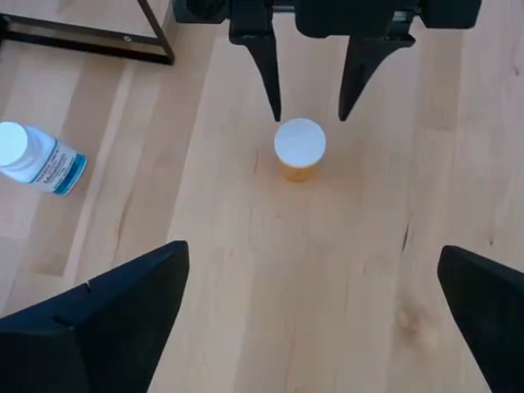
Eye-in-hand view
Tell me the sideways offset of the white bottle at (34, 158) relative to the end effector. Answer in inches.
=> The horizontal offset in the image from the tool tip to the white bottle at (34, 158) is 8.9 inches left.
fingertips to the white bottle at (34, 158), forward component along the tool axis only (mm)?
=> Looking down the gripper's axis, the fingertips are behind the white bottle at (34, 158) by 201 millimeters.
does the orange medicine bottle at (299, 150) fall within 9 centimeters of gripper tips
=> No
